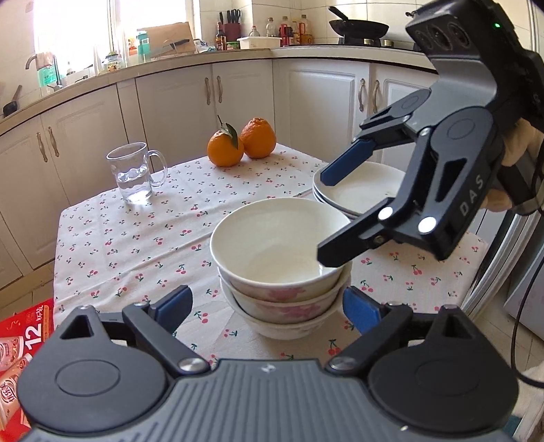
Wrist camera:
Q: Find the distance between the surface at <154, 26> and the camera. (in inches) Answer in JSON.
A: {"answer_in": 43}
Q: If you measured from the camera, would the surface at <214, 14> or the surface at <326, 169> be closer? Answer in JSON.
A: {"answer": "surface at <326, 169>"}
Q: What distance is the surface at <237, 374> from the camera at, in inches? Answer in JSON.
A: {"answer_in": 2}
Q: From where the camera sits, does the surface at <126, 89> lie nearer than the surface at <178, 33>? Answer in JSON.
A: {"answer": true}
Q: How far is the surface at <326, 169> to the surface at <178, 33>, in inches? Answer in JSON.
A: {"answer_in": 64}
Q: Distance of the surface at <126, 89> relative to the surface at <237, 374>, in inches? Answer in JSON.
A: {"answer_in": 47}
Q: Determine the distance from the surface at <214, 14> to the surface at <154, 26>. (in inches) Answer in JSON.
A: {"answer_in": 17}
